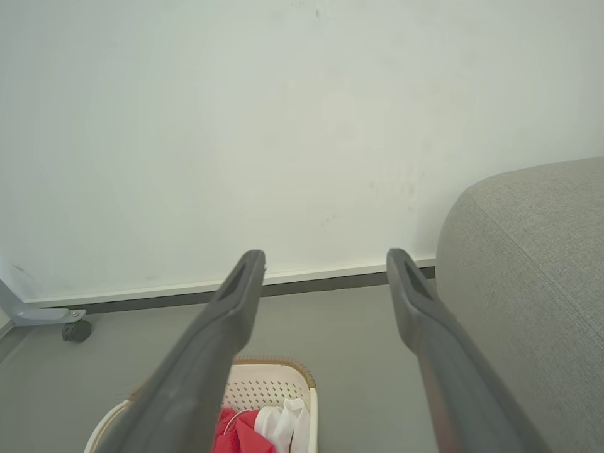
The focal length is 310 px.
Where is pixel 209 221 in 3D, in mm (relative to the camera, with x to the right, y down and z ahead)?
(-208, -12, 741)

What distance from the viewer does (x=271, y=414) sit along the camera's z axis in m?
0.487

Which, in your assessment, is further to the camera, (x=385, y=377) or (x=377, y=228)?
(x=377, y=228)

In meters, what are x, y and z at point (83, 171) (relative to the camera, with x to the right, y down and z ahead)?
(-0.464, -0.117, 0.717)

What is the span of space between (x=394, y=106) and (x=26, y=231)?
0.913 m

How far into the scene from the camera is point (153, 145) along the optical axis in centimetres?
67.1

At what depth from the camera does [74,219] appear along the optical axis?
77.9cm

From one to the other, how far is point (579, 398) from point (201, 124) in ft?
2.240

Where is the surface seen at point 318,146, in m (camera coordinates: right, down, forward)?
(0.034, -0.160, 0.631)

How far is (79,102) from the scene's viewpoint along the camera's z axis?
2.123 ft

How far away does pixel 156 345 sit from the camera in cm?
77.2

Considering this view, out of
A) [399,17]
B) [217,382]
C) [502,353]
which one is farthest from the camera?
[399,17]

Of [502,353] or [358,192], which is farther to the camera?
[358,192]

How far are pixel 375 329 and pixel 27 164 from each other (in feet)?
2.751

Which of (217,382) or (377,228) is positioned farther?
(377,228)

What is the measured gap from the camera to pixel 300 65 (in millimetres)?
570

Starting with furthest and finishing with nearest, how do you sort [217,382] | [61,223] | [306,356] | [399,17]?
[61,223] > [306,356] > [399,17] > [217,382]

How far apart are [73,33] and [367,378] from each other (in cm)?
81.8

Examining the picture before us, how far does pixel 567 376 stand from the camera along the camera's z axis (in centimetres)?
22.1

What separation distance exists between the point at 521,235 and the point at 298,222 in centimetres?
46.6

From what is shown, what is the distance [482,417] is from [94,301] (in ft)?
3.428

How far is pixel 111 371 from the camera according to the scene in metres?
0.728

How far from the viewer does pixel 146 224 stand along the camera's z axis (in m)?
0.764
